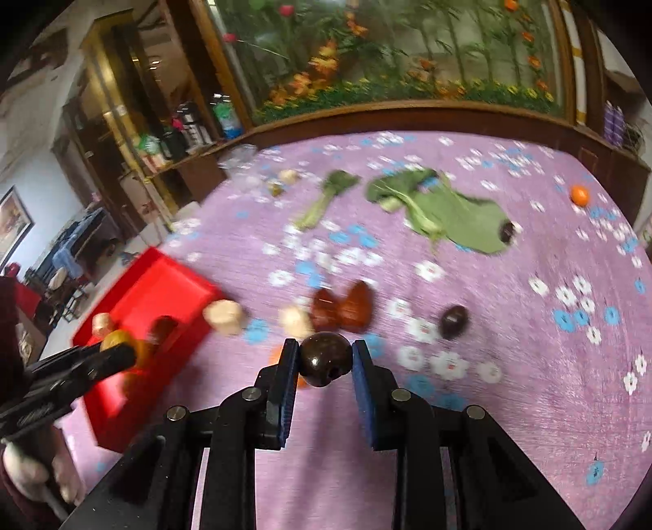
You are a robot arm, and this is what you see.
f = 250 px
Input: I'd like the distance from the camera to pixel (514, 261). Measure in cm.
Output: 19.9 cm.
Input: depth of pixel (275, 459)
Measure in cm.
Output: 14.5 cm.
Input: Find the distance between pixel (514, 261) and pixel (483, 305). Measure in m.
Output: 0.073 m.
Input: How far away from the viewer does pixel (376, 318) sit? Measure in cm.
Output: 20.5 cm.
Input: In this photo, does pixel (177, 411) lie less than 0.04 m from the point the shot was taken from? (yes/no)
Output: No.
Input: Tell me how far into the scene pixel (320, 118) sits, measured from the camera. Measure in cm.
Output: 107.8 cm.
